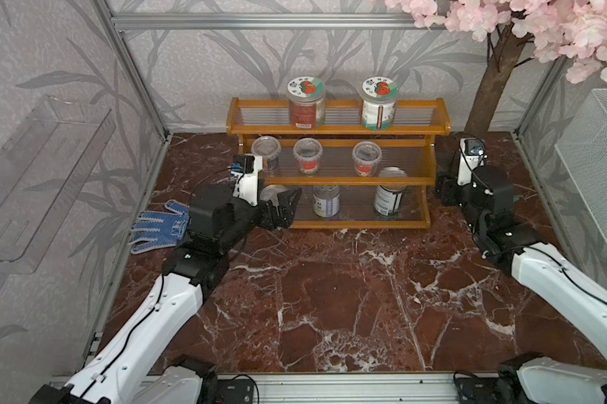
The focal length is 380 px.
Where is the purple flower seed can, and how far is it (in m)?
(326, 200), 0.957 m
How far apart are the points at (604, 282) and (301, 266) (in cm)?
73.9
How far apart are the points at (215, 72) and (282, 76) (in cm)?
19.4
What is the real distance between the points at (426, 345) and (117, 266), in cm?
78.9
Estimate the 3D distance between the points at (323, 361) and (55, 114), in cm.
76.9
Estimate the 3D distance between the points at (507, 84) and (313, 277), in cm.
65.1
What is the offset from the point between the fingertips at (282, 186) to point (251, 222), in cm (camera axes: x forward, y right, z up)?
-10.2, -4.5, -5.8
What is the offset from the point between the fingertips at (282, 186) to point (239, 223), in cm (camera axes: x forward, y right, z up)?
-12.0, -6.2, -5.7
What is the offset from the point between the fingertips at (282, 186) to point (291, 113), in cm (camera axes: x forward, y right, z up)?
3.2, 1.6, 15.5
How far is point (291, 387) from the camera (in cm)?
77.5
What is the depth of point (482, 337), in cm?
83.2
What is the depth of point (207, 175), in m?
1.122
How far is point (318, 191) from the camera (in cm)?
96.3
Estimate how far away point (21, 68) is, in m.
0.708
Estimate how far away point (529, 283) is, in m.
0.560
